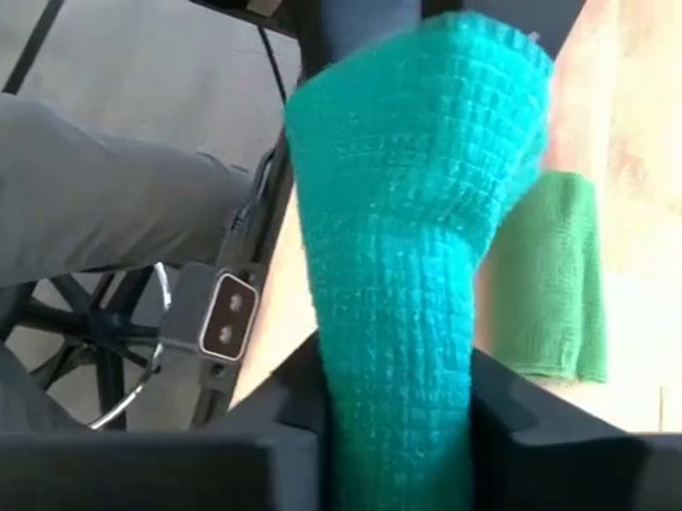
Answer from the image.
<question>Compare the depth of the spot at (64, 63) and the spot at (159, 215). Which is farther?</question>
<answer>The spot at (64, 63)</answer>
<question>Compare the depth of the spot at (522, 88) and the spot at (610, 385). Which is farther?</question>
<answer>The spot at (610, 385)</answer>
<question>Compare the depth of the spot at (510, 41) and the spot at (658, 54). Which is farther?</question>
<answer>The spot at (658, 54)</answer>
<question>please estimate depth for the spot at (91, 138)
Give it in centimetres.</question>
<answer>49.0 centimetres</answer>
